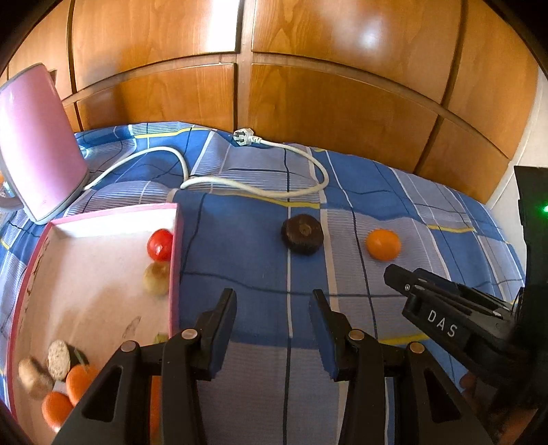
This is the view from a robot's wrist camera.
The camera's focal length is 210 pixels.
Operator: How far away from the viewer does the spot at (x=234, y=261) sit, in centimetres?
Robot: 18 cm.
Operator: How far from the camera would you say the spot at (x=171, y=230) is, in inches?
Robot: 7 in.
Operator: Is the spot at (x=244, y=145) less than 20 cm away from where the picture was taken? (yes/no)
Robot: No.
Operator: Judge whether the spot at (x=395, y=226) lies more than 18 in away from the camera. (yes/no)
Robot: No.
